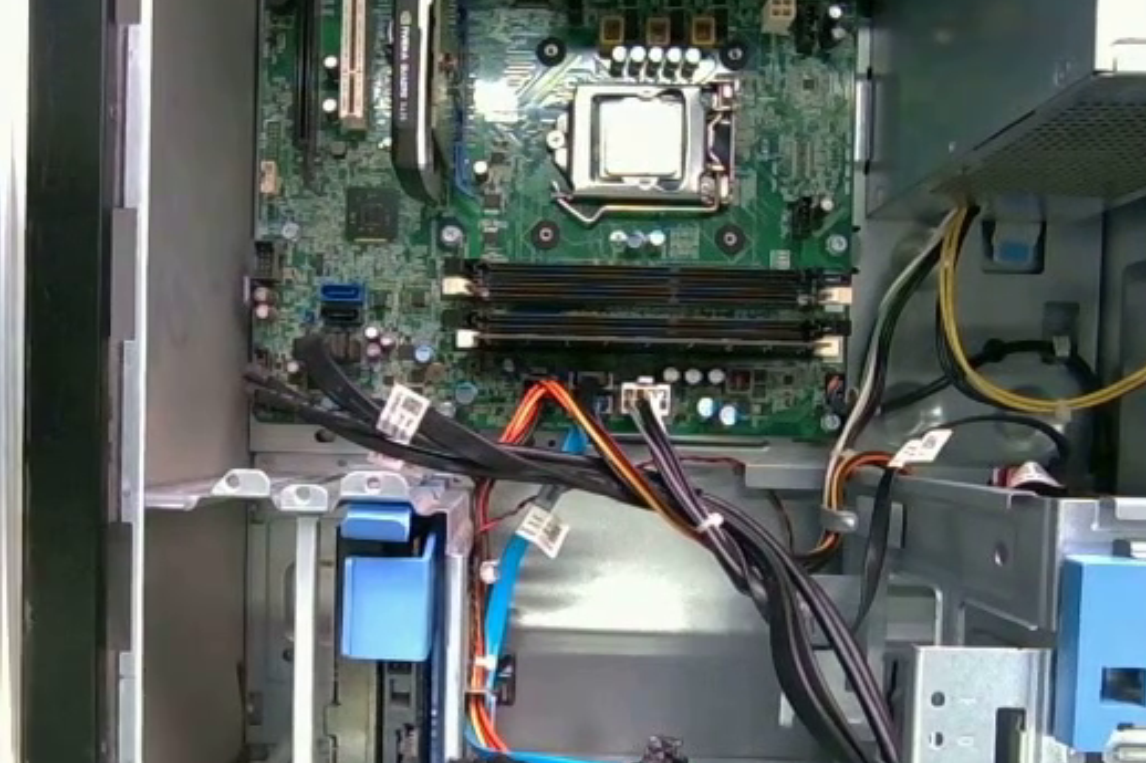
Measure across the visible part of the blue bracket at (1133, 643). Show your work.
Real size ≈ 3.9 cm
Edges: (1133, 560), (1133, 724)
Apparent size = 724 - 560 = 164 px
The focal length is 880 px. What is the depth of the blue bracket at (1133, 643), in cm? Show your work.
Distance from the camera = focal length * real size / apparent size = 880 * 3.9 / 164 = 20.9 cm
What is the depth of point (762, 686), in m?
0.378
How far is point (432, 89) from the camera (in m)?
0.289
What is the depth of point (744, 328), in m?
0.346
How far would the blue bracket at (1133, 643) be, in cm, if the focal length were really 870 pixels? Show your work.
Distance from the camera = focal length * real size / apparent size = 870 * 3.9 / 164 = 20.7 cm
